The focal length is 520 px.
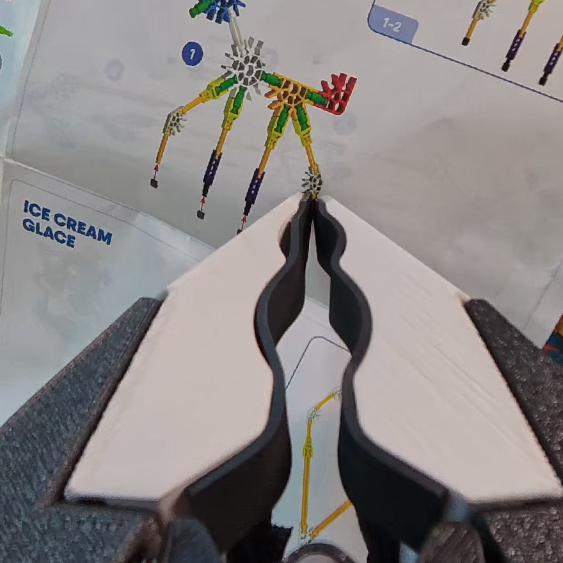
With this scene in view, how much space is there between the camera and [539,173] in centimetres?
12.8

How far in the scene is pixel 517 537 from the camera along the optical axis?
6.0 cm

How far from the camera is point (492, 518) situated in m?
0.062

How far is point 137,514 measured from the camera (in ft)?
0.214

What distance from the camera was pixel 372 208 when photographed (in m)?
0.146

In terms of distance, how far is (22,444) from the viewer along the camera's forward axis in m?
0.074

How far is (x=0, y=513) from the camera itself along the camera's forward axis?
0.066 m

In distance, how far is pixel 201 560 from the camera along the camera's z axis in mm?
59

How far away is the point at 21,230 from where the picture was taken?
20.1 centimetres
